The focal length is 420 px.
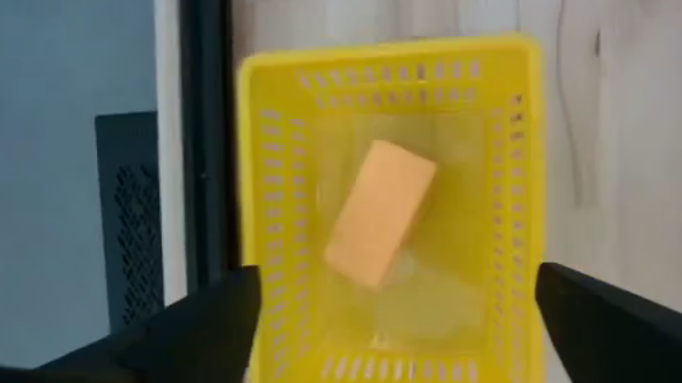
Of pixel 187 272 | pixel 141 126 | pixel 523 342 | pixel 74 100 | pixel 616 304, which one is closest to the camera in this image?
pixel 616 304

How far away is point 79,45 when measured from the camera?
49.71 inches

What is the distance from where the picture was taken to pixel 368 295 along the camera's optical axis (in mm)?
212

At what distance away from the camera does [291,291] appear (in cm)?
19.5

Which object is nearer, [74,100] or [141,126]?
[141,126]

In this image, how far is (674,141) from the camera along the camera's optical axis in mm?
185

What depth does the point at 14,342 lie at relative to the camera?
4.320 ft

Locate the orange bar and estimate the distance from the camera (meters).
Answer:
(381, 214), 0.179 meters

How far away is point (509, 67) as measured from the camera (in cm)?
16.0

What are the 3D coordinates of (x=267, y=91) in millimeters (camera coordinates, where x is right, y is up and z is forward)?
(-30, 42, 178)

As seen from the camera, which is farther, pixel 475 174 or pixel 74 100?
pixel 74 100

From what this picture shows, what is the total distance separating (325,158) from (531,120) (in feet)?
0.335

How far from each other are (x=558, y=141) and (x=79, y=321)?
4.733ft

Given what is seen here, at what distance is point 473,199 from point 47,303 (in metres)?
1.484

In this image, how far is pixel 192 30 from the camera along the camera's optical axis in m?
0.223

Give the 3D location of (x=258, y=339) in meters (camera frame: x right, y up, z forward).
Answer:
(-0.033, -0.060, 0.169)

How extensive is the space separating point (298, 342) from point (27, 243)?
4.751 feet

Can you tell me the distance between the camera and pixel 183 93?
22.3 centimetres
